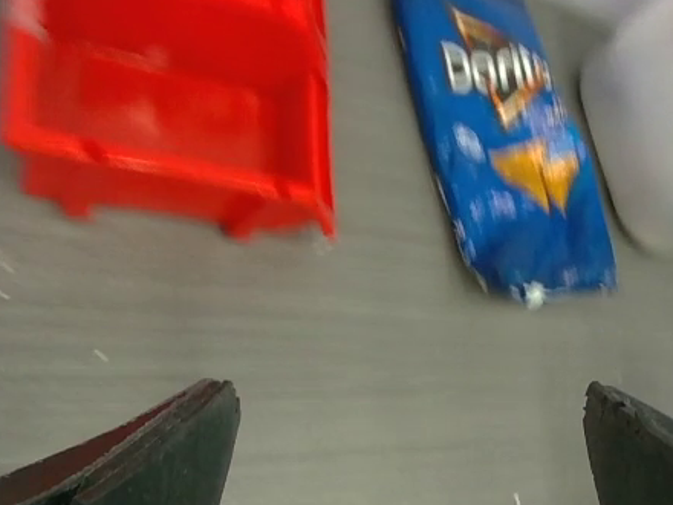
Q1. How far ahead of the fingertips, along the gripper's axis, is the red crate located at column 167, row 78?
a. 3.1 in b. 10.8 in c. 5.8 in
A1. b

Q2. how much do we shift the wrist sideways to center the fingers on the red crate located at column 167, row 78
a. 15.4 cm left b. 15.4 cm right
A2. a

